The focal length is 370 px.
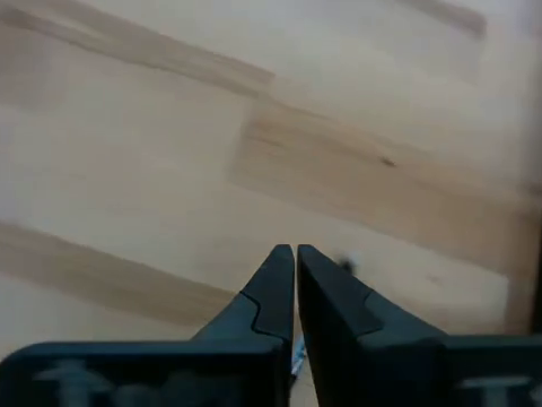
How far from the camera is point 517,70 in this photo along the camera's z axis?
196 mm

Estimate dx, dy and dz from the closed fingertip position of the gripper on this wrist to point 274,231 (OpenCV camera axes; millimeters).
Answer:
(-7, -5, 53)

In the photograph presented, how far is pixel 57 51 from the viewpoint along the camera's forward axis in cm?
16.2

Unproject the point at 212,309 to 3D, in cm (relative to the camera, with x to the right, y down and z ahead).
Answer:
(-2.4, 4.4, 15.3)

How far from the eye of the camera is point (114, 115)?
0.529 feet

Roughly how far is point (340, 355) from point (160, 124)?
13.0 centimetres

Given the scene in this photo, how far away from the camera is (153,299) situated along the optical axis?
15.1cm

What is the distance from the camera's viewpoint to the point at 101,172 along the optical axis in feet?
0.513

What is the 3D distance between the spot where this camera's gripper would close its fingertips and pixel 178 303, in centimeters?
6.7

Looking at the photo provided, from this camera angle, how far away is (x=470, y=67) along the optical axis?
19.3 cm

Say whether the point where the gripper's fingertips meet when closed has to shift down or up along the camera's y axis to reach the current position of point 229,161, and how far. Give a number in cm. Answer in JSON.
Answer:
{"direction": "up", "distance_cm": 3.7}

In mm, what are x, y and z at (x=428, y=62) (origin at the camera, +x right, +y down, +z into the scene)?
(81, -73, 190)

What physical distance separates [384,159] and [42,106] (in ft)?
0.513

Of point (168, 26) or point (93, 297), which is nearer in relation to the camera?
point (93, 297)

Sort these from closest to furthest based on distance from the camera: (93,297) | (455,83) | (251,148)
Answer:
(93,297), (251,148), (455,83)

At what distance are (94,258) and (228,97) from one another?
0.091 metres

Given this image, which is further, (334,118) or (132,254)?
(334,118)

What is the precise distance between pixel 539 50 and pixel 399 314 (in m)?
0.210

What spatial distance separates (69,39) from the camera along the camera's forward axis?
0.164 meters

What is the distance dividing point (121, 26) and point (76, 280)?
0.381 feet

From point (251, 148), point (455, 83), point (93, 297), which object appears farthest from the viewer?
point (455, 83)

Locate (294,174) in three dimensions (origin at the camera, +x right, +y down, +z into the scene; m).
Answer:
(0.010, -0.013, 0.169)

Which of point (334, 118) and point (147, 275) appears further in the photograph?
point (334, 118)

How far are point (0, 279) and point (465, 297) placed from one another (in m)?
0.199

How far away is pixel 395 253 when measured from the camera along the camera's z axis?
0.169 metres

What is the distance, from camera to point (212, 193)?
0.162 m

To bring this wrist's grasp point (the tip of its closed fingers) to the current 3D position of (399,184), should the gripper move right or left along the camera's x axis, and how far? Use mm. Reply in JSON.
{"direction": "right", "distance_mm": 52}
